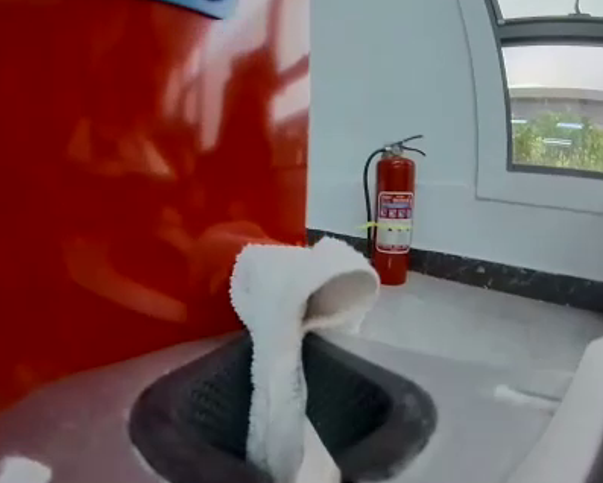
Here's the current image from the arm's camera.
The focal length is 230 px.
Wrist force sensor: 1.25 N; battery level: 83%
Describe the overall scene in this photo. A white fluffy cloth hangs over a dark container in front of a glossy red panel. Behind it, a red fire extinguisher stands on a pale floor against a light wall, with a window at the upper right.
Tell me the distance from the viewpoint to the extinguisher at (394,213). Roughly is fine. ~69cm.
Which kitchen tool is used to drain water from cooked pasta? A colander
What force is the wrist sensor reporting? 1.25 N
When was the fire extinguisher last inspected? Can't tell from the photo.
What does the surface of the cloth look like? It looks fuzzy, with a soft, fluffy pile.
